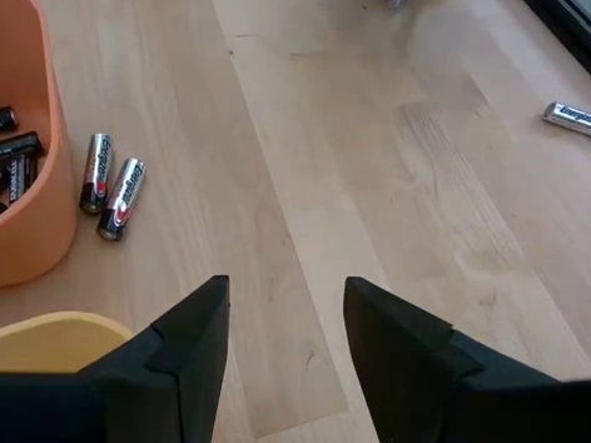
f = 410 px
If a spotlight crossed the photo starting at the left edge, would it light the silvery battery at (100, 149) after or before lighting the centre? before
If every pixel's x were replaced by width minus x, which side would the silvery battery at (100, 149) land on, left or right? right
